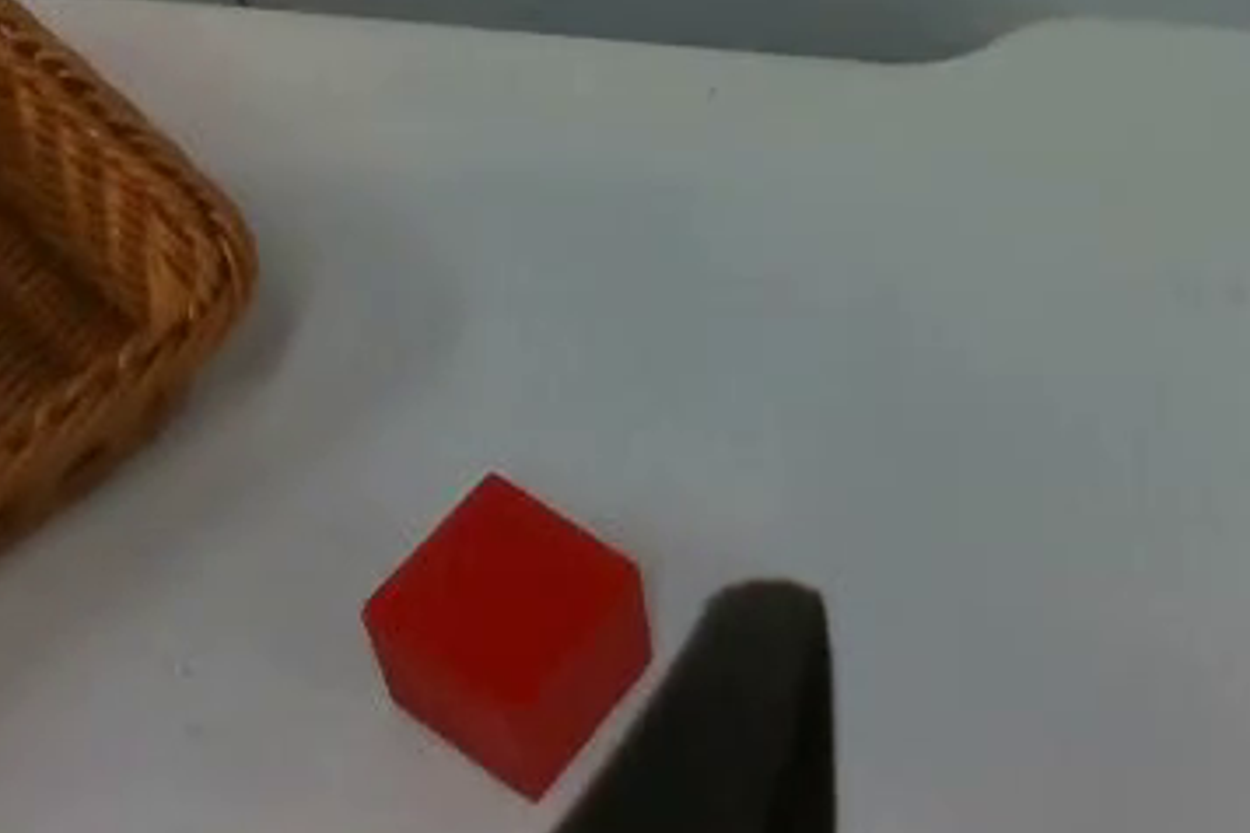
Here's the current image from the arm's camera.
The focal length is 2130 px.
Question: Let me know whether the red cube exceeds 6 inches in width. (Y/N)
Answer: N.

